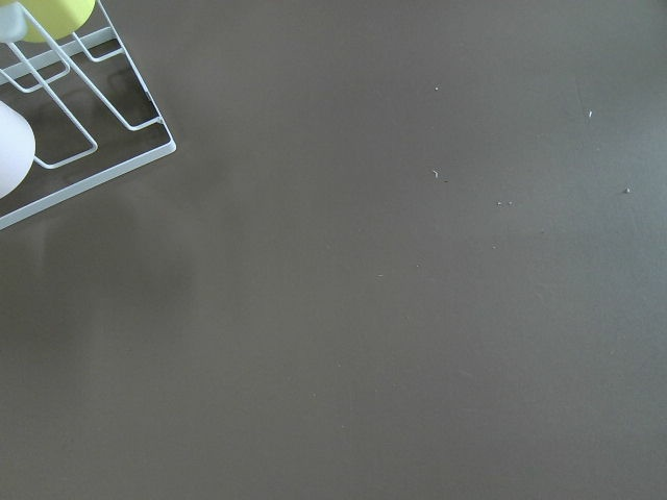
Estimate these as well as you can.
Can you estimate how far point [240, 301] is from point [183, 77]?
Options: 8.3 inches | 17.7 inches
8.3 inches

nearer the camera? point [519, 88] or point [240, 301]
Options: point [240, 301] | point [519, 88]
point [240, 301]

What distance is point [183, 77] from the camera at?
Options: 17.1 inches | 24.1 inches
17.1 inches

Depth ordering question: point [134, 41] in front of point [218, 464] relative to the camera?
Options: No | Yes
No

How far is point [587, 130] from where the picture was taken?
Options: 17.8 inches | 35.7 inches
17.8 inches

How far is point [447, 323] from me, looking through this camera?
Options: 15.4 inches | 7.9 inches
15.4 inches

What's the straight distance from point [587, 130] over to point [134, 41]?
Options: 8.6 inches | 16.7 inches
16.7 inches

